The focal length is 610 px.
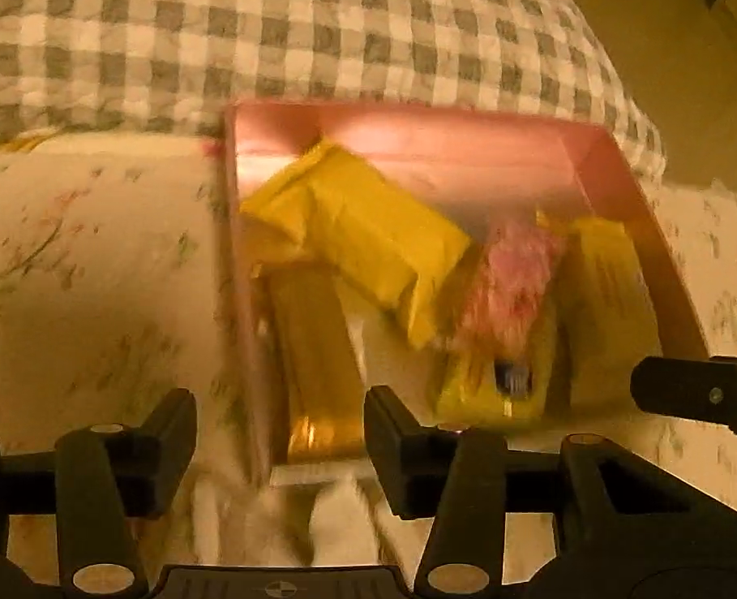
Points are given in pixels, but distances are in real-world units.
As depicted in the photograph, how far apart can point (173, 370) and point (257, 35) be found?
18.8 centimetres

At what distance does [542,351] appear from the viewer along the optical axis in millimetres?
291

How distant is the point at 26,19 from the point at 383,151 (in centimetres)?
22.2

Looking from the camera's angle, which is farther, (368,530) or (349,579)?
(368,530)

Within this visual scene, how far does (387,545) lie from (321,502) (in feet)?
0.112

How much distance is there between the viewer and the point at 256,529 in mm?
238

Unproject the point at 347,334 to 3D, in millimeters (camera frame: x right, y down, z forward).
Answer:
(-9, 16, 274)

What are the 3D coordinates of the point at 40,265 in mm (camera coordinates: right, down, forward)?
(-161, -15, 268)

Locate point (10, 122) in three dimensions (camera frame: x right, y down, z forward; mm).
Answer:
(-197, -97, 283)

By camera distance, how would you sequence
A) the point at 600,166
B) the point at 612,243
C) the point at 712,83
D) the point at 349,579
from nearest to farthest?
the point at 349,579
the point at 612,243
the point at 600,166
the point at 712,83

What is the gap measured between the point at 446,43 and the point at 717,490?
32.6 cm

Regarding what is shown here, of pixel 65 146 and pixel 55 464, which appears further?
pixel 65 146

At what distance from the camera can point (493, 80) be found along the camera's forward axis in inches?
14.20

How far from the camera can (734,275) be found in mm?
424

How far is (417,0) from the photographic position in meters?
0.346

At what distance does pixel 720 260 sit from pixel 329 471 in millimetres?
371

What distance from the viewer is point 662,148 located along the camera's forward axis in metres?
0.456

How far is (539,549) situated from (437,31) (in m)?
0.297

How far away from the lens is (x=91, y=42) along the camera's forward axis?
0.277m

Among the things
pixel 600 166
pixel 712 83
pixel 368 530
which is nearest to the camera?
pixel 368 530

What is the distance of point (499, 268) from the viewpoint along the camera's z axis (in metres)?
0.282

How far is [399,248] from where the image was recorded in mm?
285
